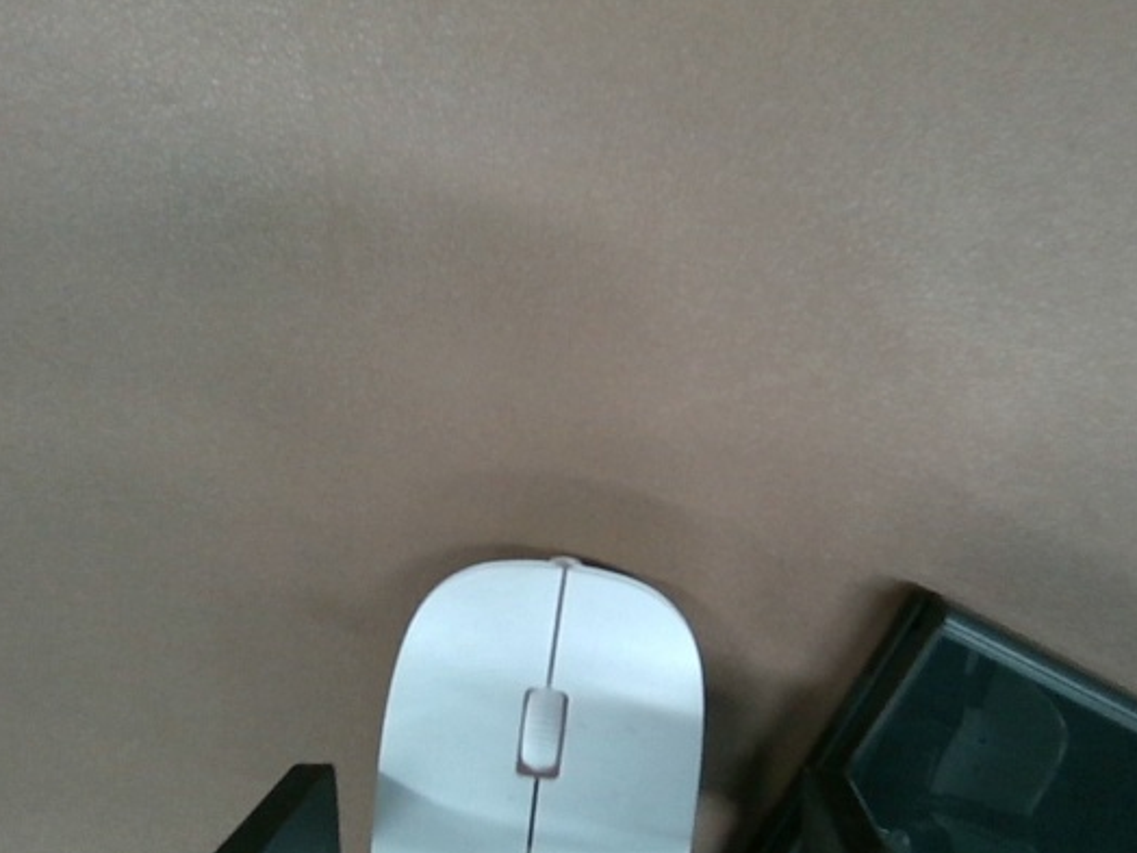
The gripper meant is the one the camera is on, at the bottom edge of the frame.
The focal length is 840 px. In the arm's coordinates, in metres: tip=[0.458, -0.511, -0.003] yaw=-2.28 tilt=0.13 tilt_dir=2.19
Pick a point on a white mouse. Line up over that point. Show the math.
White mouse: pixel (534, 786)
Going straight down, the gripper lands at: (570, 831)
Error right in the image ≈ -0.003 m
Error up in the image ≈ 0.022 m
Image right, in the arm's axes = (cos(yaw), sin(yaw)) = (cos(-2.28), sin(-2.28)) = (-0.651, -0.759)
Image up, in the arm's axes = (-sin(yaw), cos(yaw)) = (0.759, -0.651)
Move = error right * image right + error up * image up = -0.003 * (-0.651, -0.759) + 0.022 * (0.759, -0.651) = (0.019, -0.012) m
Goal = tip + move = (0.458, -0.511) + (0.019, -0.012) = (0.477, -0.523) m
Distance to move = sqrt(0.019^2 + (-0.012)^2) = 0.022 m
Lined up before moving (within 0.02 m)? 0.022 >= 0.02, so no
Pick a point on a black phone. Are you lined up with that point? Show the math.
Black phone: pixel (1029, 808)
Going straight down, the gripper lands at: (570, 831)
Error right in the image ≈ 0.084 m
Error up in the image ≈ 0.011 m
Image right, in the arm's axes = (cos(yaw), sin(yaw)) = (cos(-2.28), sin(-2.28)) = (-0.651, -0.759)
Image up, in the arm's axes = (-sin(yaw), cos(yaw)) = (0.759, -0.651)
Move = error right * image right + error up * image up = 0.084 * (-0.651, -0.759) + 0.011 * (0.759, -0.651) = (-0.046, -0.071) m
Goal = tip + move = (0.458, -0.511) + (-0.046, -0.071) = (0.412, -0.582) m
Distance to move = sqrt((-0.046)^2 + (-0.071)^2) = 0.085 m
Lined up (within 0.02 m)? 0.085 >= 0.02, so no
